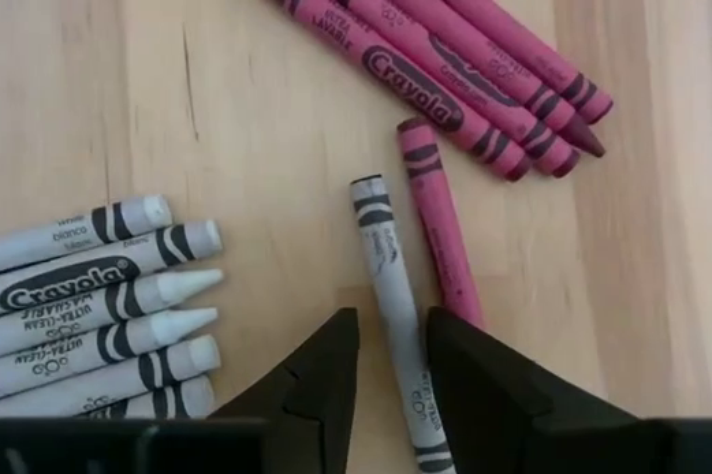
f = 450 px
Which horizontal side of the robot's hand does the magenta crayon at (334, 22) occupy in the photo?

Left.

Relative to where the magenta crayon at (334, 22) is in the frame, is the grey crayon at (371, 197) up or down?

Down.

